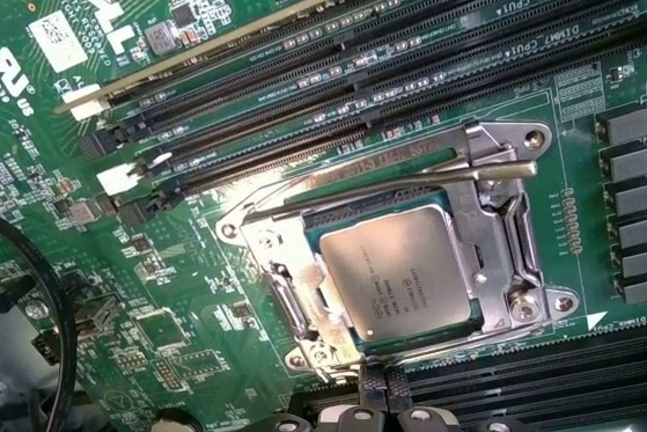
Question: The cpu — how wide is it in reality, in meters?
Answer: 0.039m

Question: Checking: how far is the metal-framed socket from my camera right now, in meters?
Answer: 0.132m

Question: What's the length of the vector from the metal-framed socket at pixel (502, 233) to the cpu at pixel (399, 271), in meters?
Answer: 0.032m

